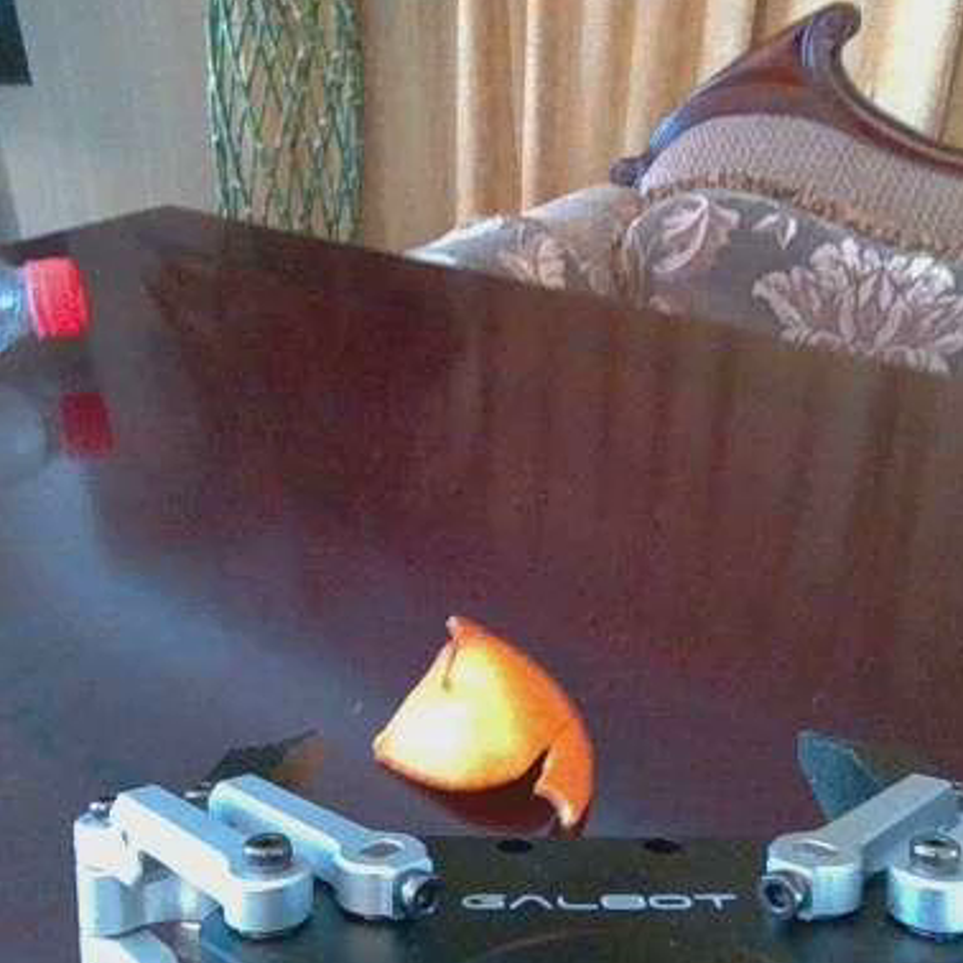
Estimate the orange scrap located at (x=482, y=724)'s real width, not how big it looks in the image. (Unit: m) Approximately 0.050 metres
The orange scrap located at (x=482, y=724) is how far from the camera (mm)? Approximately 234 millimetres
